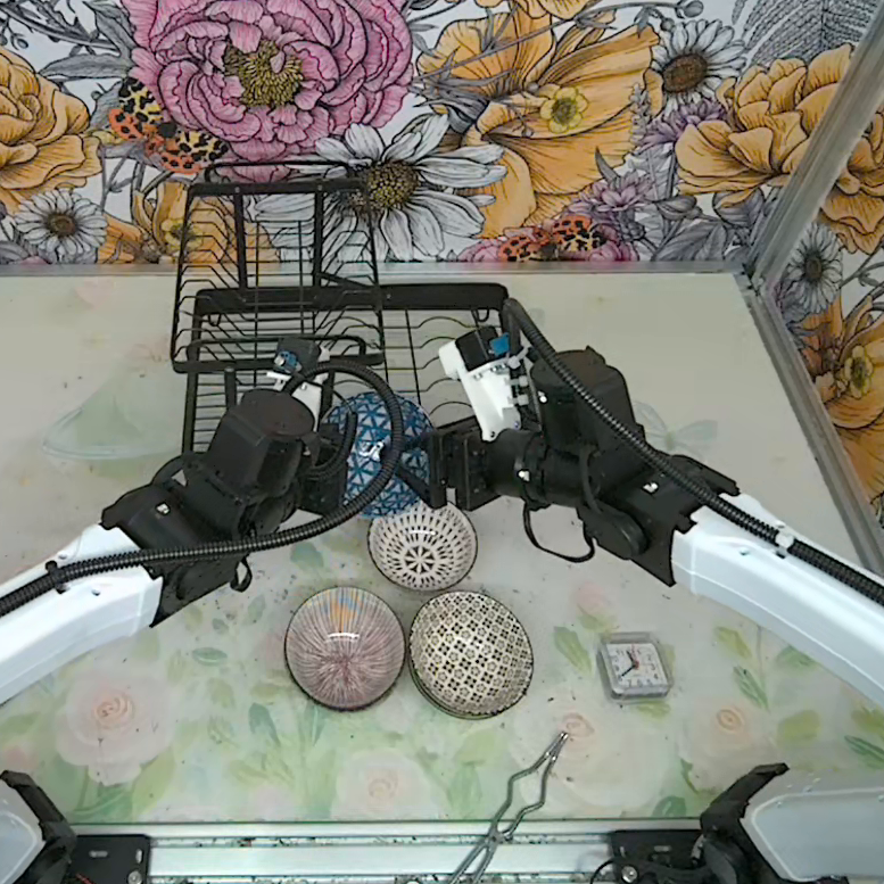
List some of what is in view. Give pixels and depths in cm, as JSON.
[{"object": "purple striped bowl", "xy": [345, 647], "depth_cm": 86.7}, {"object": "black white dotted bowl", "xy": [471, 655], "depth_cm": 85.8}, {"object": "small clear square clock", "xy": [634, 667], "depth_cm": 85.8}]
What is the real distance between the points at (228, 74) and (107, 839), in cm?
81.8
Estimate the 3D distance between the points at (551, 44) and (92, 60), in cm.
54.3
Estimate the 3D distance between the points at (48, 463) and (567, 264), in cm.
78.3
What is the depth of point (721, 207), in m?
1.208
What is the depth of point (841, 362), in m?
1.113
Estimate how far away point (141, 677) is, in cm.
87.3
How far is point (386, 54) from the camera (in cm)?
102.2
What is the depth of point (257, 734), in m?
0.836
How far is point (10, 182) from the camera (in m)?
1.166
